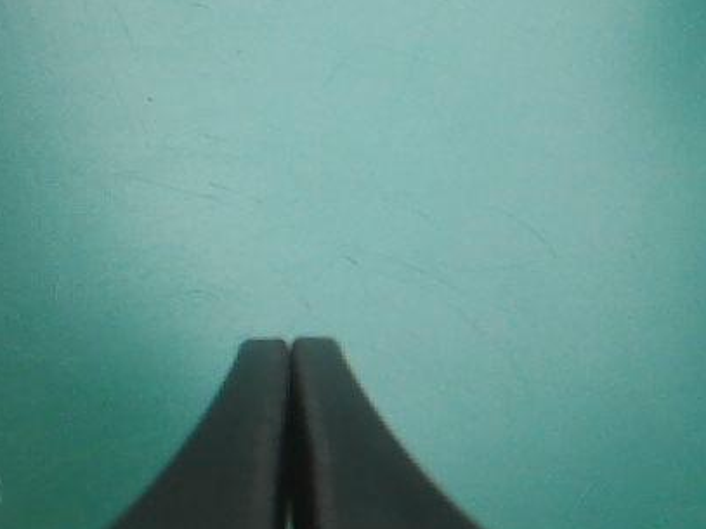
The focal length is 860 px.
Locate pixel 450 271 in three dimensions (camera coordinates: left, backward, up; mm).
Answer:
(-38, -340, -2)

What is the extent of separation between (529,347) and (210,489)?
27.4cm

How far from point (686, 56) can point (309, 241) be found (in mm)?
183

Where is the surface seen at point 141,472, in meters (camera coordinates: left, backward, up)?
(0.075, -0.308, -0.073)

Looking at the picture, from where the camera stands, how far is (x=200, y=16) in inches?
12.81

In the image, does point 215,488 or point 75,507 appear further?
point 75,507

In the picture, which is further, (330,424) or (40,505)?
(40,505)

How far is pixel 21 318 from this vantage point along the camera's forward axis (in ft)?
1.000

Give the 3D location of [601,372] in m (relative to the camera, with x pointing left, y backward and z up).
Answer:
(-0.095, -0.348, -0.041)

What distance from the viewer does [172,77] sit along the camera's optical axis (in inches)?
12.62

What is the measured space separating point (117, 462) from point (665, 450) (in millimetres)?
206

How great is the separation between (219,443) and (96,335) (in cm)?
23.4

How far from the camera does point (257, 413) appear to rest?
9.5 cm

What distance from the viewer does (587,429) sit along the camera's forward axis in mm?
344

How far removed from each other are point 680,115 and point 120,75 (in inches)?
9.11

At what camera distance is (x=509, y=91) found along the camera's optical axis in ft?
1.163

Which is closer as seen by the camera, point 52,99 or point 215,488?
point 215,488

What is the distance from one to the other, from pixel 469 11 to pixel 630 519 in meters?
0.207

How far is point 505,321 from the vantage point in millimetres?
342

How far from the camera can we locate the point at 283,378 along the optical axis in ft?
0.339

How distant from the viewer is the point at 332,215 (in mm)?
332
